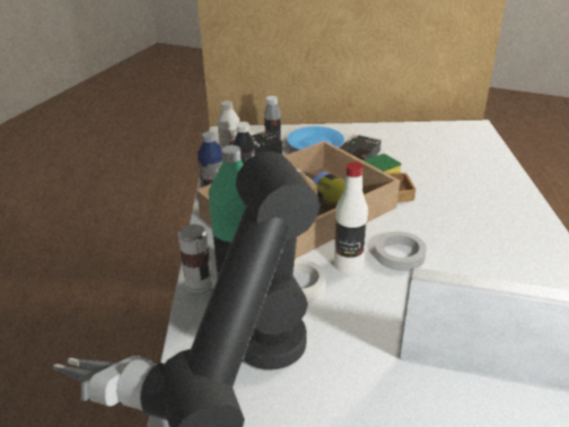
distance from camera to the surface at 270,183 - 79.4 centimetres.
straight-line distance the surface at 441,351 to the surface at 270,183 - 39.9 centimetres.
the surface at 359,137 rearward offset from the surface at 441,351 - 66.8 centimetres.
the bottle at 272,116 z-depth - 158.5 centimetres.
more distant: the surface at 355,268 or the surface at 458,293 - The surface at 355,268.
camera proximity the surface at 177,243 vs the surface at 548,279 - The surface at 548,279.
